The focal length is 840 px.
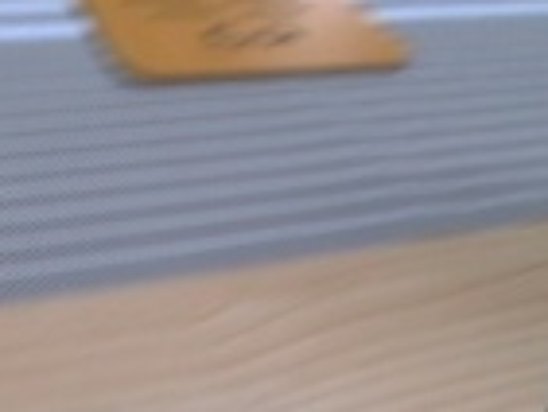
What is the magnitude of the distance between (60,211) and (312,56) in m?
0.161

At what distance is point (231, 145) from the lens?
1.062ft

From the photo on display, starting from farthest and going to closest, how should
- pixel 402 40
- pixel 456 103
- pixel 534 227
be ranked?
pixel 402 40 > pixel 456 103 > pixel 534 227

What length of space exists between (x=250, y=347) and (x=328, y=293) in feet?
0.126

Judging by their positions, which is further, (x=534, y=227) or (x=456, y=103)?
(x=456, y=103)

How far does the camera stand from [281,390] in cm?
23.6

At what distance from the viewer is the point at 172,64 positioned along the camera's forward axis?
14.07 inches

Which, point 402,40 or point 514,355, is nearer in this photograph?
point 514,355

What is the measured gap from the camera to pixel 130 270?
10.15 inches

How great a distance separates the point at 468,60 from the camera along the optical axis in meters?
0.427

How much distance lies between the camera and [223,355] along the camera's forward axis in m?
0.241

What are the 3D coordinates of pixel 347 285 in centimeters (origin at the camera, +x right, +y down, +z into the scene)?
(2.3, 2.6, 27.7)

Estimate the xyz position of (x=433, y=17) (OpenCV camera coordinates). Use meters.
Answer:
(0.078, -0.094, 0.459)

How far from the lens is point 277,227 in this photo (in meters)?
0.292

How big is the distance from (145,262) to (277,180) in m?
0.070

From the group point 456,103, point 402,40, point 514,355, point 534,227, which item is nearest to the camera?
point 514,355

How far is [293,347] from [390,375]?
0.095 ft

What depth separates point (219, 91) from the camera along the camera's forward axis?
0.354 m

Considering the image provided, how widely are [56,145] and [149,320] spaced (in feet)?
0.289

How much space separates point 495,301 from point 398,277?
0.106 ft

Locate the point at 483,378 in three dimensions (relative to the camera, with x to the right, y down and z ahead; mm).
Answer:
(61, 52, 260)

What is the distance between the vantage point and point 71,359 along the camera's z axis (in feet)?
0.744

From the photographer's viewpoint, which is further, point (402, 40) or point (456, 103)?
point (402, 40)
